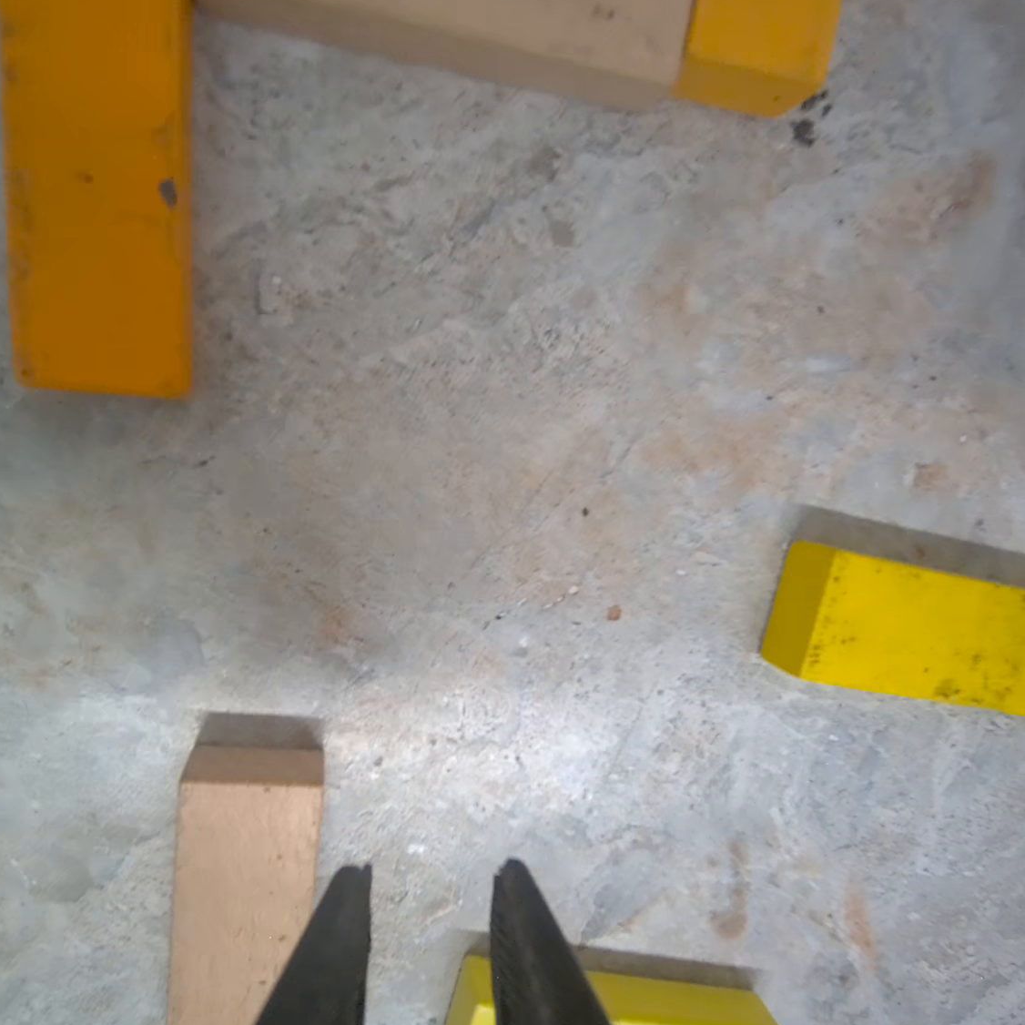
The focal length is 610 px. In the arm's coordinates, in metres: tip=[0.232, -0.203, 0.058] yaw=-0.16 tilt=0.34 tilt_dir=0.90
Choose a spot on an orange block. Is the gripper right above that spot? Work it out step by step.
Orange block: pixel (96, 26)
Going straight down, the gripper lands at: (396, 729)
Offset right in the image ≈ -0.049 m
Offset up in the image ≈ 0.127 m
Image right, in the arm's axes = (cos(yaw), sin(yaw)) = (cos(-0.16), sin(-0.16)) = (0.987, -0.159)
Image up, in the arm's axes = (-sin(yaw), cos(yaw)) = (0.159, 0.987)
Move = offset right * image right + offset up * image up = -0.049 * (0.987, -0.159) + 0.127 * (0.159, 0.987) = (-0.028, 0.133) m
Target = tip + move = (0.232, -0.203) + (-0.028, 0.133) = (0.204, -0.070) m
Length of the move = sqrt((-0.028)^2 + 0.133^2) = 0.136 m
Lined up (within 0.02 m)? 0.136 >= 0.02, so no
